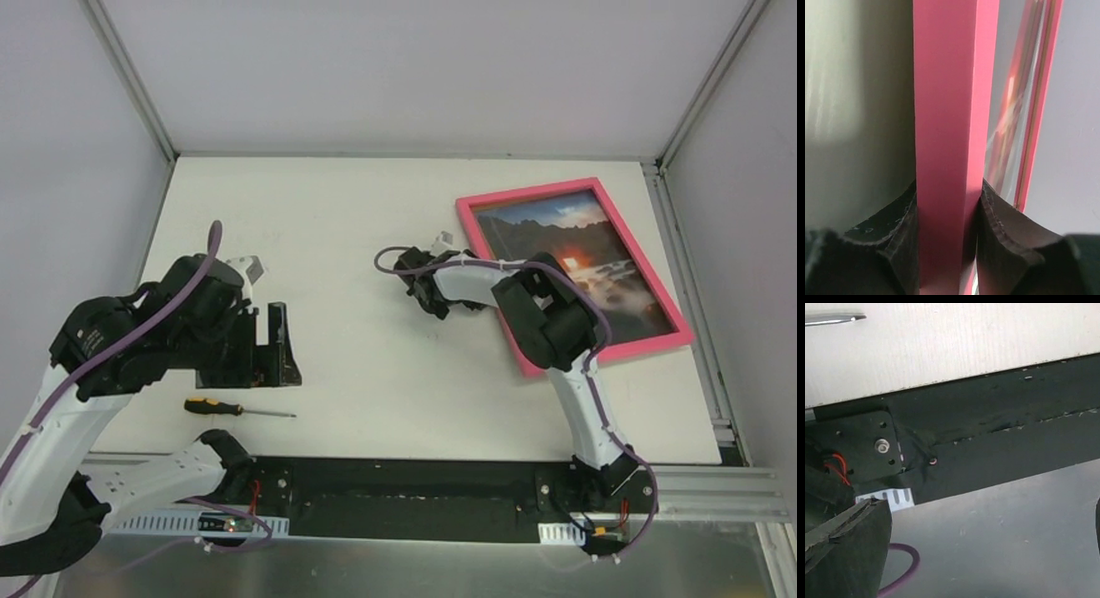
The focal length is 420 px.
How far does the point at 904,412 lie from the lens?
0.40 metres

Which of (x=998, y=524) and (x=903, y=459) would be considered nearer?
(x=903, y=459)

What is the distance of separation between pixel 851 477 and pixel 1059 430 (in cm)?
22.5

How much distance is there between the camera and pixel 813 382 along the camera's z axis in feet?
1.22

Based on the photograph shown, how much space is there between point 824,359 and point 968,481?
0.19 m

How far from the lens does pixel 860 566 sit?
0.394 feet

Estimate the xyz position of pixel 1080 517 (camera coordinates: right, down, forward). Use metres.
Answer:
(0.165, 0.086, 0.518)

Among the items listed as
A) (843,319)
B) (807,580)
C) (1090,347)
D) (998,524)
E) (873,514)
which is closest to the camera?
(807,580)

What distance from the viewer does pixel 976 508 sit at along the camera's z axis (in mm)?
471

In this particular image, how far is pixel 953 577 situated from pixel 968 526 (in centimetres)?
7.4

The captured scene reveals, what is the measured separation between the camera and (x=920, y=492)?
0.44m

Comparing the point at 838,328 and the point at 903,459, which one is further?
the point at 903,459

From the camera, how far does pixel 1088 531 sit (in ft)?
1.75

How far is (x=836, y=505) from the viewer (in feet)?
0.98

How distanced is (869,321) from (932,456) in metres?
0.14

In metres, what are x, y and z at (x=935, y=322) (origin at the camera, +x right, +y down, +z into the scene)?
(-0.014, -0.114, 0.374)

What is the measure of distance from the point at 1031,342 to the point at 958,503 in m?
0.19

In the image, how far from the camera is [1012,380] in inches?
16.39

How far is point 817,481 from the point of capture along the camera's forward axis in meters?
0.29

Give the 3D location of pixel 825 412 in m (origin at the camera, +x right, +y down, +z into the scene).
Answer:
(-0.113, -0.034, 0.388)

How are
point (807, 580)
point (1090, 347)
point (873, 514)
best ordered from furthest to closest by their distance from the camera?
point (1090, 347) → point (873, 514) → point (807, 580)

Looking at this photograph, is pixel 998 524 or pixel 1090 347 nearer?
pixel 1090 347

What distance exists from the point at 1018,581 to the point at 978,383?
27.7 centimetres
